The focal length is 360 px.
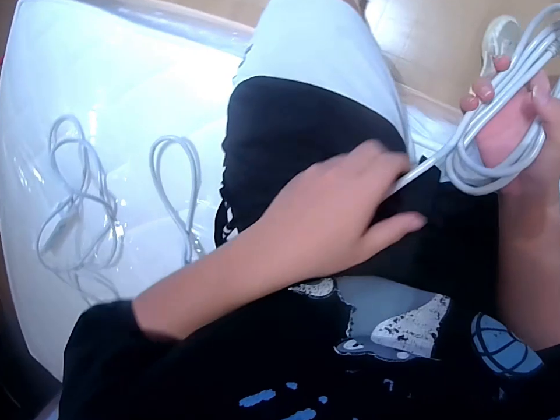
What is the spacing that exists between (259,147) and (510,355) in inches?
12.13

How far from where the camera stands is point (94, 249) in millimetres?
657

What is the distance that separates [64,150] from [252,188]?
18.81 inches

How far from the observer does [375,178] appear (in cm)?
26.5

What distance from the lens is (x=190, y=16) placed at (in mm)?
600

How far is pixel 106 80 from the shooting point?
537 mm

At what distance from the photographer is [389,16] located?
0.79 m

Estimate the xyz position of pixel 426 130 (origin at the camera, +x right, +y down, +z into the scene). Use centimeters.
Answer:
(19.9, -11.0, 45.3)

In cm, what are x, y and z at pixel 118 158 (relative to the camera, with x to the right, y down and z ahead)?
(-27.9, -7.9, 56.2)

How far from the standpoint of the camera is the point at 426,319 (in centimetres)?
28.9

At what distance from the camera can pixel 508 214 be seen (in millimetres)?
284

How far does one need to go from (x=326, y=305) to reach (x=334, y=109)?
189 mm

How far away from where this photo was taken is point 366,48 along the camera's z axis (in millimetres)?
354

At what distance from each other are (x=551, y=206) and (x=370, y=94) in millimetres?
218

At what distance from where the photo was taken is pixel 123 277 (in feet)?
2.17

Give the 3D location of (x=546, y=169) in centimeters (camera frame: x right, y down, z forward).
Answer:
(21.8, -3.0, 23.6)
